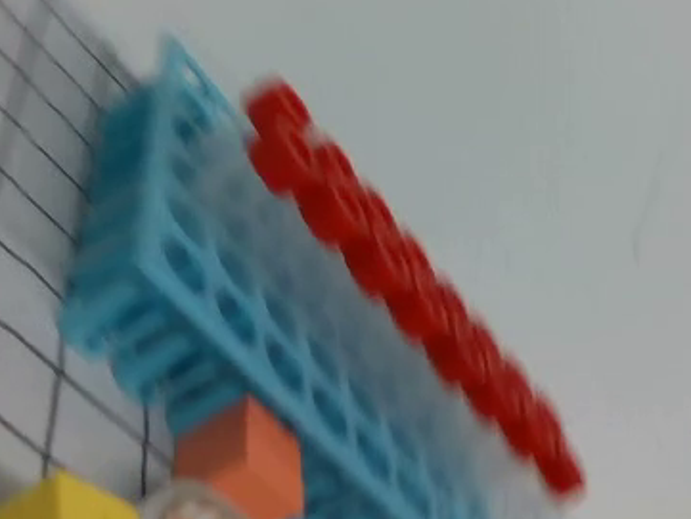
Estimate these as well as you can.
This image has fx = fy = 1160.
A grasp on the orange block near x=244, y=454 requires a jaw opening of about 2 inches.
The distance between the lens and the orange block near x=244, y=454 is 17 inches.
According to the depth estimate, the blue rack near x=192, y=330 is 17 inches from the camera.
